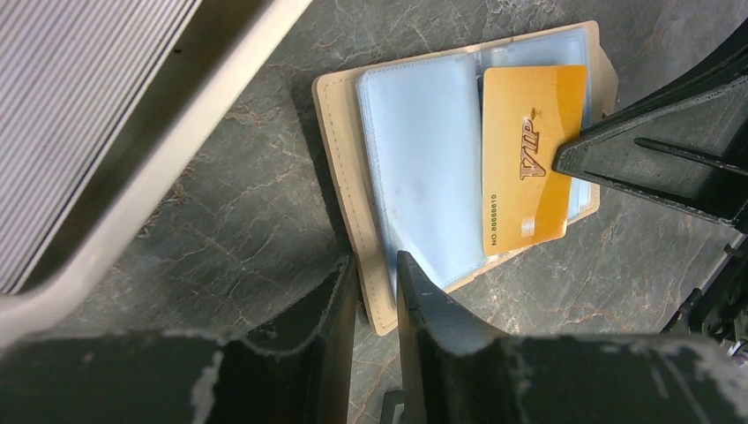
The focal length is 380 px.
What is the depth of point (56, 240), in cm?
6.2
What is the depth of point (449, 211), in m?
0.16
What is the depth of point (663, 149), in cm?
17.0
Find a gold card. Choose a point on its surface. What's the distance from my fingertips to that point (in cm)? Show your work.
Where the fingertips would meet: pixel (375, 261), depth ~ 14.9 cm
Gold card: pixel (534, 94), depth ~ 17.0 cm
Forward = object depth - fingertip depth = 17.0 - 14.9 = 2.1 cm
Right of the fingertips ~ 7.1 cm
Down from the fingertips ~ -7.2 cm
Straight-line distance = sqrt(forward**2 + right**2 + down**2) = sqrt(2.1**2 + 7.1**2 + (-7.2)**2) = 10.3 cm
